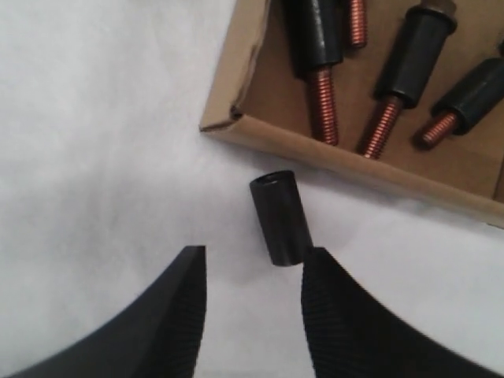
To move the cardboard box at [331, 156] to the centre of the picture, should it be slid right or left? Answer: left
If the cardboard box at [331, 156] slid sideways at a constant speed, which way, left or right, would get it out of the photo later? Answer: left
